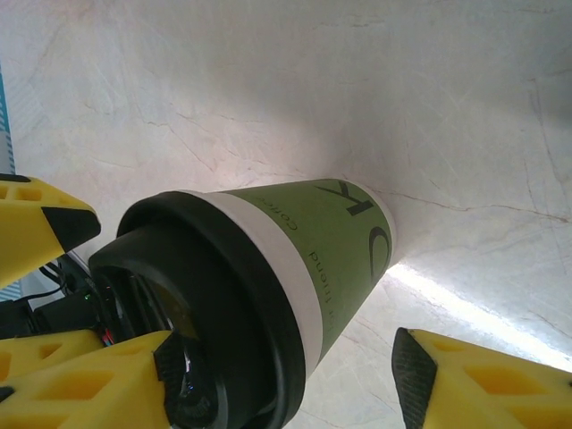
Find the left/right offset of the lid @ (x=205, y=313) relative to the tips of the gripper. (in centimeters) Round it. left 2 cm
